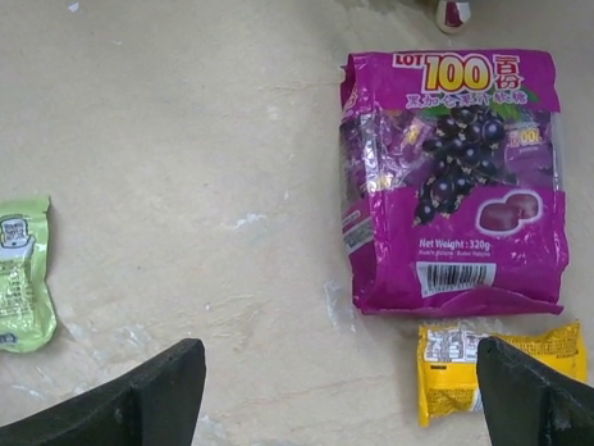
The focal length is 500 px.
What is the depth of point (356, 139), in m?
0.290
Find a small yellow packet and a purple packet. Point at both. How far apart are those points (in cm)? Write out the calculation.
Small yellow packet: pixel (447, 347), depth ≈ 31.3 cm
Purple packet: pixel (453, 223), depth ≈ 29.8 cm
Gap across the image ≈ 7.5 cm
Depth gap = 31.3 − 29.8 = 1.5 cm
Straight-line distance = √(gap across the image² + depth gap²) = √(7.5² + 1.5²) = 7.6 cm
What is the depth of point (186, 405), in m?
0.132
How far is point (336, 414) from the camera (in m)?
0.324
